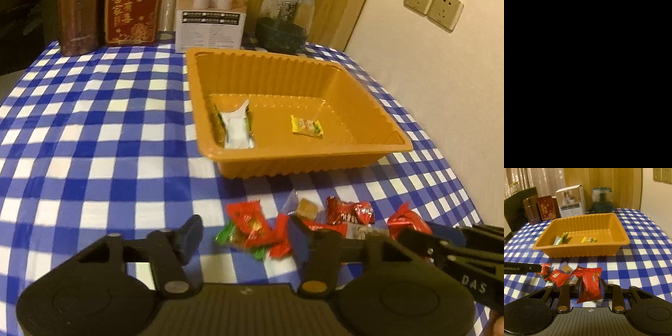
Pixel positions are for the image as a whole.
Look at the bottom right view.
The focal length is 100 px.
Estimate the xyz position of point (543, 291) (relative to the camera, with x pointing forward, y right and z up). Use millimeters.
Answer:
(78, -42, -36)

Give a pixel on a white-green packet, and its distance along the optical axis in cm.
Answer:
(559, 239), 33.8 cm

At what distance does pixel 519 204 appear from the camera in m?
0.646

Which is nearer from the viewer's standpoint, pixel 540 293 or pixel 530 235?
pixel 540 293

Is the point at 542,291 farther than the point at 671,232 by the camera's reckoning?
No

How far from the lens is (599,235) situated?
36.6 centimetres

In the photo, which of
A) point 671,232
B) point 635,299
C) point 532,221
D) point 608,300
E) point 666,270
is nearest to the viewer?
point 635,299

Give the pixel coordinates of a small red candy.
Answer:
(544, 270)

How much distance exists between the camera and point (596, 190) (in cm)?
44.3

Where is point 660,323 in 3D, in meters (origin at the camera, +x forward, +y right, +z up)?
(0.031, 0.042, -0.040)

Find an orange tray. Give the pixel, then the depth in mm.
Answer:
[578,252], 268 mm

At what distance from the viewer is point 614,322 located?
42 mm

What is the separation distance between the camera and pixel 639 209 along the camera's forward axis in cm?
59.1

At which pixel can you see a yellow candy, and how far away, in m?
[588, 239], 0.329 m

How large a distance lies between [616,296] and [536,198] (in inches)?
26.35

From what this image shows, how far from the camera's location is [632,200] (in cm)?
55.3

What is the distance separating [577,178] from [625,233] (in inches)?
19.70

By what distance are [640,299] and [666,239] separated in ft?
1.305

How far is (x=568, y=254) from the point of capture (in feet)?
0.918

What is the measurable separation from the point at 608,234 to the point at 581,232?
4.51 inches

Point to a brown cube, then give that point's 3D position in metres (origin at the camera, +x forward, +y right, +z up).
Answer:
(565,269), at (0.249, -0.058, -0.045)

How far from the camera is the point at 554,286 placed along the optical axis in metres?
0.221

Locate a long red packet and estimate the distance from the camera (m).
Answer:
[591,284], 0.131 m
